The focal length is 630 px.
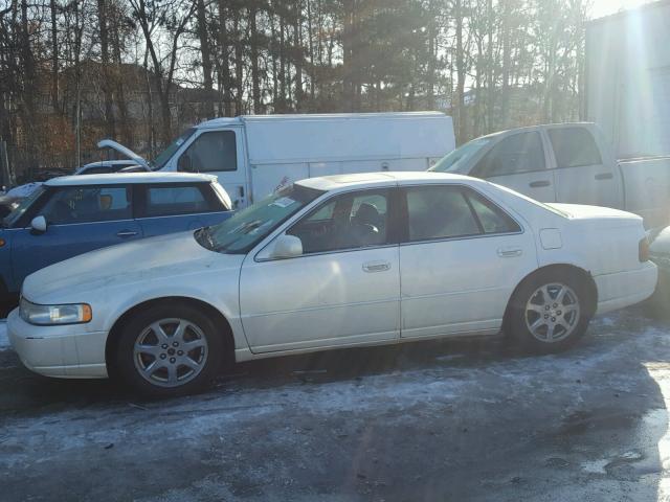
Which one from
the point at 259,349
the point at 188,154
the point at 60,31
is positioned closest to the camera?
the point at 259,349

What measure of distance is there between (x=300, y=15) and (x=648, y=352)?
29482 millimetres

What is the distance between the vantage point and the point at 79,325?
4141 millimetres

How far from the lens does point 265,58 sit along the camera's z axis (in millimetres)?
30828

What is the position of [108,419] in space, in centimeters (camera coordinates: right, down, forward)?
(-145, 108, 402)

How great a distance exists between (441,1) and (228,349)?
31657mm

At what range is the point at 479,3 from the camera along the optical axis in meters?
35.2

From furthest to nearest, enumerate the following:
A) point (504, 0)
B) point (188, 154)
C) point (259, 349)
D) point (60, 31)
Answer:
point (504, 0) → point (60, 31) → point (188, 154) → point (259, 349)

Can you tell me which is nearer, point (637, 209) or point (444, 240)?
point (444, 240)

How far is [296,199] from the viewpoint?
495 centimetres

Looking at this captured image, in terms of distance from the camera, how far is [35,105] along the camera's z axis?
89.9ft

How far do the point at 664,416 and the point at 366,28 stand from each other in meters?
28.2

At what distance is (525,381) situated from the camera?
14.9ft

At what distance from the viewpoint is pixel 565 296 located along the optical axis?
504cm

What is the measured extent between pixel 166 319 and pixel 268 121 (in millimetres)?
7357

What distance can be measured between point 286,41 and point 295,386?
1156 inches

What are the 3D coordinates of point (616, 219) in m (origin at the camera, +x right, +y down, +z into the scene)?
(2.37, -0.27, 5.31)

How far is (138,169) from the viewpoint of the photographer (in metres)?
11.3

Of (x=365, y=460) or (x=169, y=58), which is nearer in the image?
(x=365, y=460)

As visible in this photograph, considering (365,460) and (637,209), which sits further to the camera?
(637,209)

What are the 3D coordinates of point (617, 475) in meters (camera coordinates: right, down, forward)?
(1.46, 1.16, 3.26)

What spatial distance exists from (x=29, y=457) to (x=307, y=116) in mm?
8645

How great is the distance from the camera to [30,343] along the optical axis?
13.7 ft
